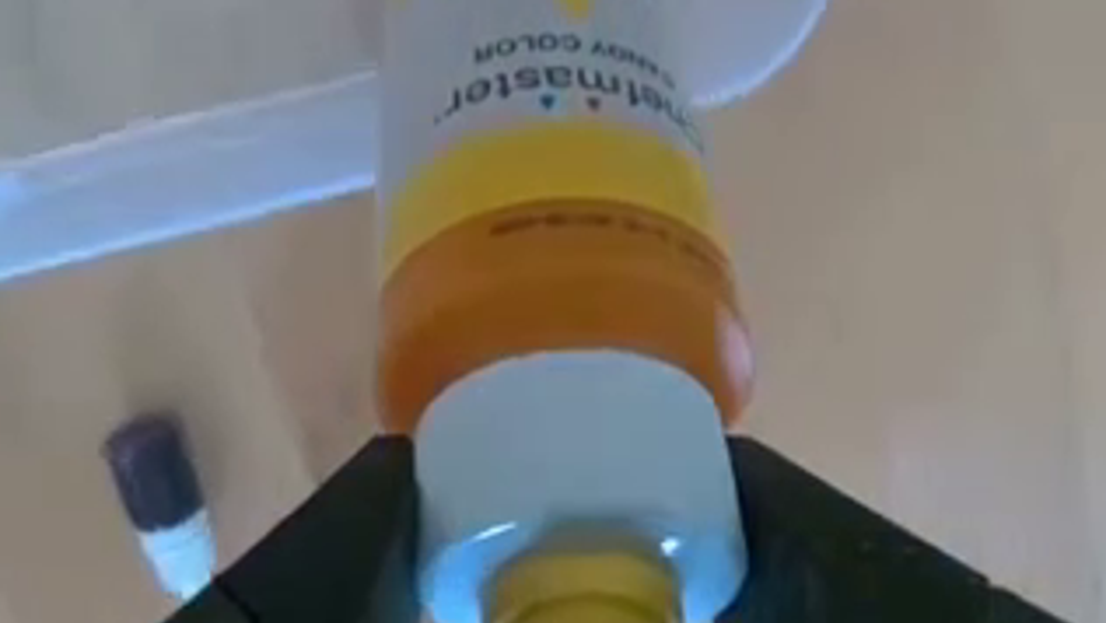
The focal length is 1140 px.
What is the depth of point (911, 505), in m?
0.29
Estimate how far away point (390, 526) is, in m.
0.08
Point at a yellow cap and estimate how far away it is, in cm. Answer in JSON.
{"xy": [579, 603], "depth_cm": 8.2}
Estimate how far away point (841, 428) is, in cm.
28.7
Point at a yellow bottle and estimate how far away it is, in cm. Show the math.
Position in the image: (561, 327)
Endpoints: (379, 379), (747, 379)
Apparent size = 747 - 379 = 368 px
Actual size ≈ 3.2 cm
Distance = focal length × actual size / apparent size = 1140 × 3.2 / 368 = 9.9 cm
